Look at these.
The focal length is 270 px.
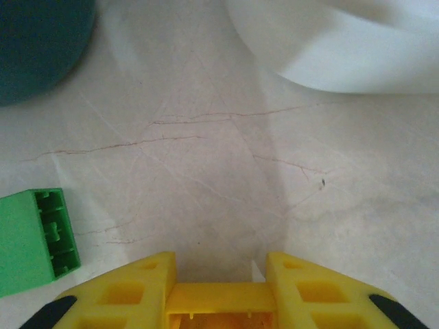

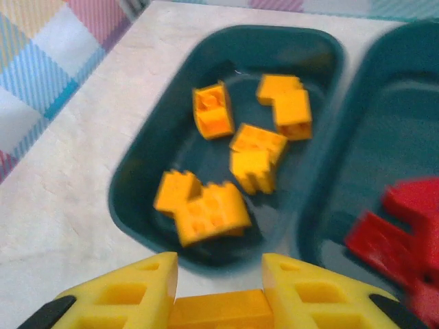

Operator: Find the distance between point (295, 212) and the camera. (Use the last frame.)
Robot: About 0.186 m.
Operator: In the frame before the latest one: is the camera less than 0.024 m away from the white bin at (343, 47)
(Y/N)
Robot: N.
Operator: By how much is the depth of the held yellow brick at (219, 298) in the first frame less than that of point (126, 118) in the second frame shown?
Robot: 0.307 m.
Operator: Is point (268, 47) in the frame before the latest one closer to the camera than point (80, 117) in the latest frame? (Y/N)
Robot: Y.
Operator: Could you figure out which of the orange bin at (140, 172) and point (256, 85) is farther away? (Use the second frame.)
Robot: Point (256, 85).
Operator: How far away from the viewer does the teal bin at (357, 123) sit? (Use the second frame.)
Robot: About 0.257 m.
